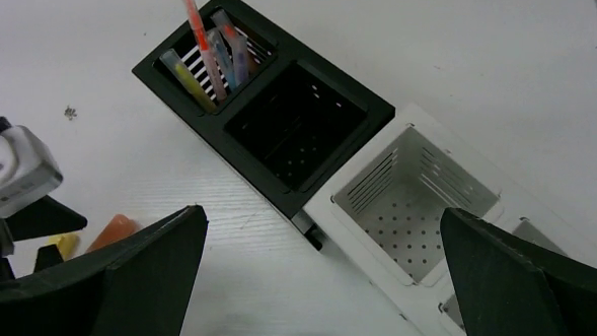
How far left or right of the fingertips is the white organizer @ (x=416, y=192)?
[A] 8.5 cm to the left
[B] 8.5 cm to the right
[B]
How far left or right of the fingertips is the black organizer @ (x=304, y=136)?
1.7 cm to the left
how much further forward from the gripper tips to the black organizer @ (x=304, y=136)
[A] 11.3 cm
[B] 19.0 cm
[B]
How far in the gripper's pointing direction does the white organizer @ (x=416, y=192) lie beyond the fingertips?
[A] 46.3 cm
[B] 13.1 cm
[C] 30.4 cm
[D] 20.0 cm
[B]
